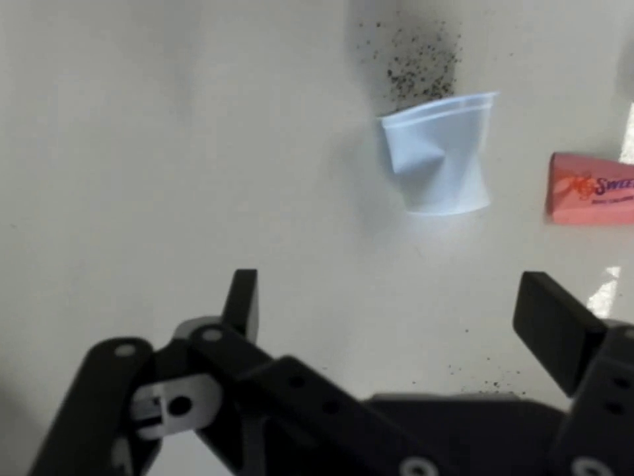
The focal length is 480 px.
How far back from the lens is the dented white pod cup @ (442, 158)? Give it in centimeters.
22.9cm
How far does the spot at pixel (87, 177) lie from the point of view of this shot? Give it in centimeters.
23.4cm
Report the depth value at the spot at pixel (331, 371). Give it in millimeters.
240mm
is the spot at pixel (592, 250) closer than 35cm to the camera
yes
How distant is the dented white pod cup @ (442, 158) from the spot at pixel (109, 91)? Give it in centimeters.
16.3cm
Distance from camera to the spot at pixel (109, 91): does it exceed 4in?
yes
